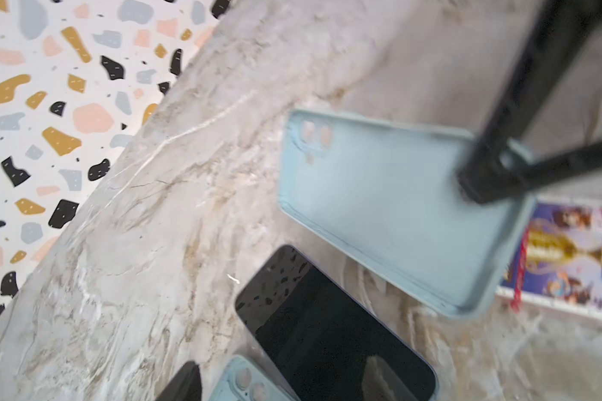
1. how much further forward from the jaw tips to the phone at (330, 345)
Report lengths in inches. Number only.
3.2
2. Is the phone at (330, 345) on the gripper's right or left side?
right
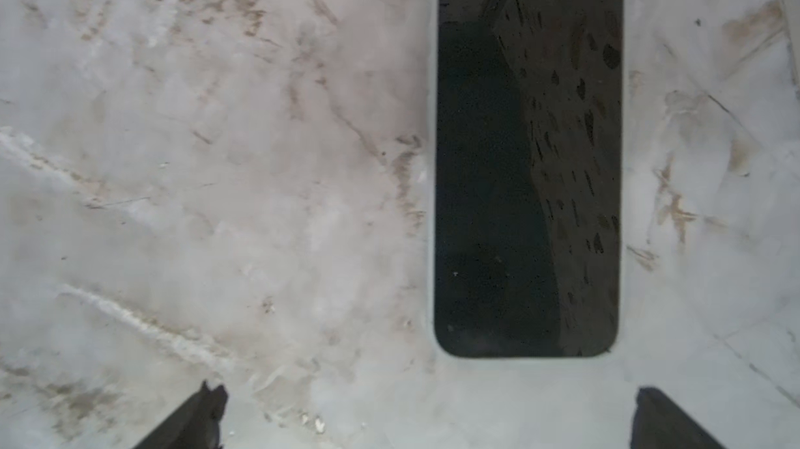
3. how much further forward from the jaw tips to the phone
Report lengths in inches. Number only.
3.4
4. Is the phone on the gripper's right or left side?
right
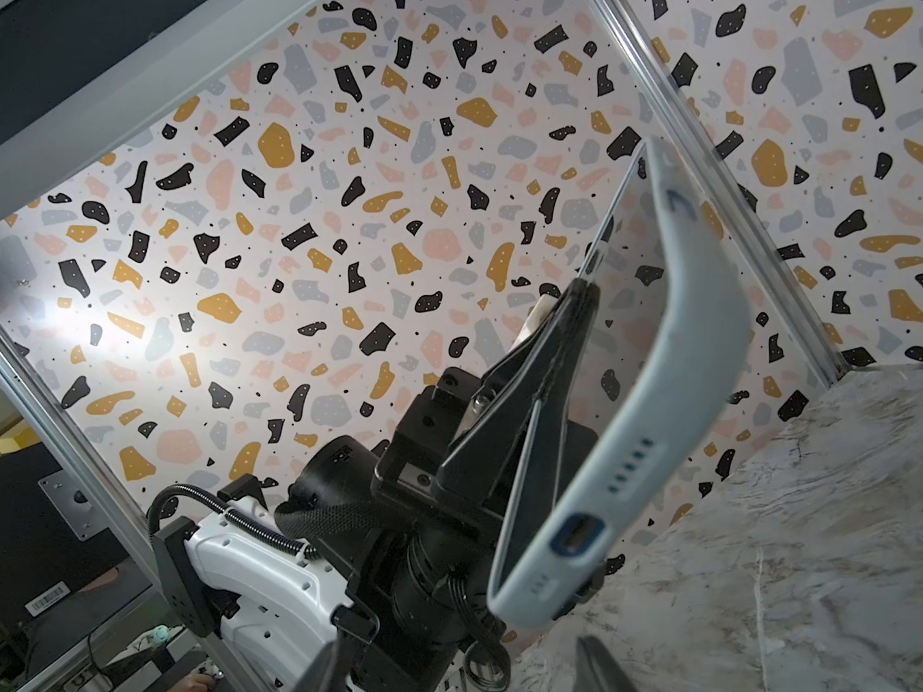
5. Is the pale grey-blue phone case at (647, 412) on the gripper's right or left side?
right
